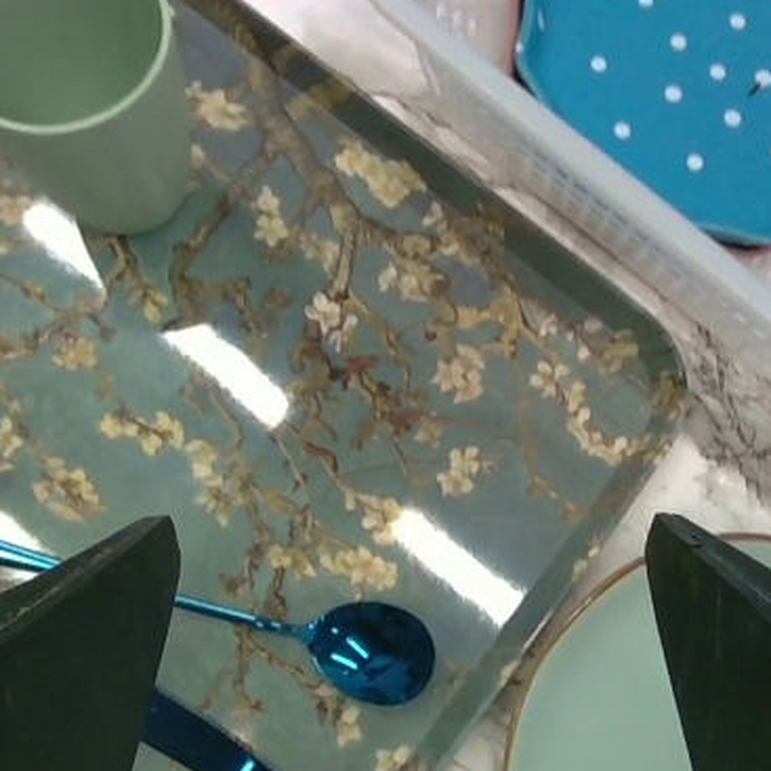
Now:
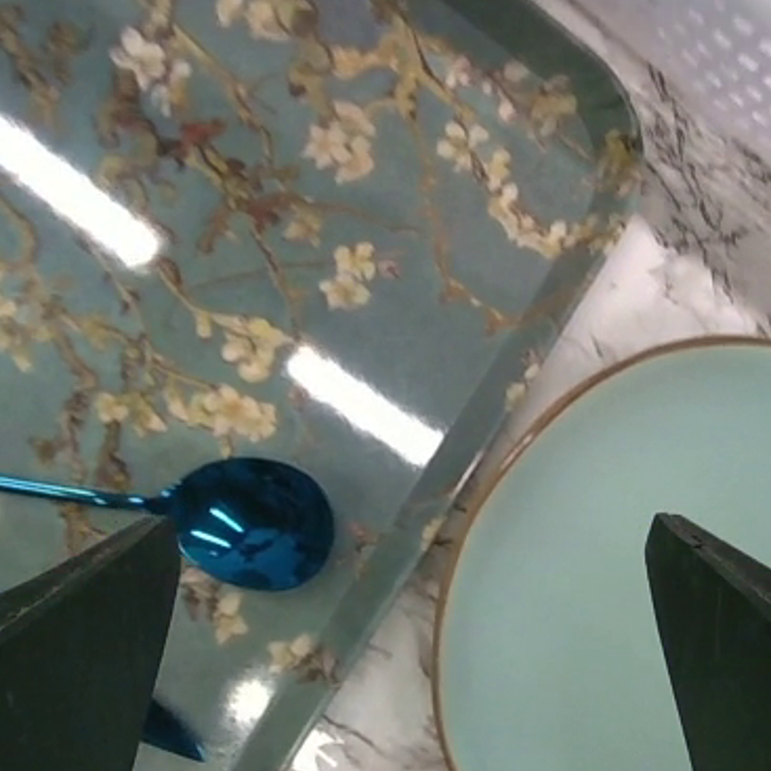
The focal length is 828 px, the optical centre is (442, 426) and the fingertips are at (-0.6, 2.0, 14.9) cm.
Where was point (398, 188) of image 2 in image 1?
[499, 407]
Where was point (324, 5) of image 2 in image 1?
[454, 277]
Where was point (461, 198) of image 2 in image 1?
[546, 417]
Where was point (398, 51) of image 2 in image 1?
[505, 310]
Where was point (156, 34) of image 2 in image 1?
[336, 297]
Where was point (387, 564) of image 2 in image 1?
[472, 695]
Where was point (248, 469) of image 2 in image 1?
[375, 610]
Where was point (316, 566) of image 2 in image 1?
[419, 687]
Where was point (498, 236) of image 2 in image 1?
[574, 446]
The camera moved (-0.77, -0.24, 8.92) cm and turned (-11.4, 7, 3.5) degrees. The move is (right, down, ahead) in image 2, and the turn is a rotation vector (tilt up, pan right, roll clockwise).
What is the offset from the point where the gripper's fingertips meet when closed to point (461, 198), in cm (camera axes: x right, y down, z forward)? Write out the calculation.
Match in image 1: (546, 417)
Lens distortion: small
Corrected for the turn = (546, 417) rotated by (11.4, -7, -3.5) degrees = (439, 247)
Shift in y = 247 - 198 = 49 px
Pixels from centre = 247 - 426 = -179 px
Depth = (focal length * move down - pixels from centre * move ahead) / shift = (828 * (-0.24) - (-179) * 8.92) / 49 = (-198.72 - (-1596.68)) / 49 = 1397.96 / 49 = 28.5 cm
Right of the camera = (x - centre x) * depth / focal length = (461 - 442) * 28.5 / 828 = 0.7 cm
Down from the camera = (y - centre y) * depth / focal length = (198 - 426) * 28.5 / 828 = -7.8 cm
From the fingertips = (right, down, depth) - fingertips = (0.7, -7.8, 28.5) - (-0.6, 2.0, 14.9) = (1.3, -9.8, 13.6) cm
If I closed now, would that point be between the fingertips? no
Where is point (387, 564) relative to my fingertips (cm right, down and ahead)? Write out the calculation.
Match in image 1: (472, 695)
Lens distortion: small
Corrected for the turn = (472, 695) rotated by (11.4, -7, -3.5) degrees = (382, 523)
Shift in y = 523 - 564 = -41 px
Pixels from centre = 523 - 426 = 97 px
Depth = (focal length * move down - pixels from centre * move ahead) / shift = (828 * (-0.24) - 97 * 8.92) / (-41) = (-198.72 - 865.24) / (-41) = -1063.96 / (-41) = 26.0 cm
Right of the camera = (x - centre x) * depth / focal length = (387 - 442) * 26.0 / 828 = -1.7 cm
Down from the camera = (y - centre y) * depth / focal length = (564 - 426) * 26.0 / 828 = 4.3 cm
From the fingertips = (right, down, depth) - fingertips = (-1.7, 4.3, 26.0) - (-0.6, 2.0, 14.9) = (-1.1, 2.3, 11.1) cm
If I closed now, would that point be between the fingertips? no
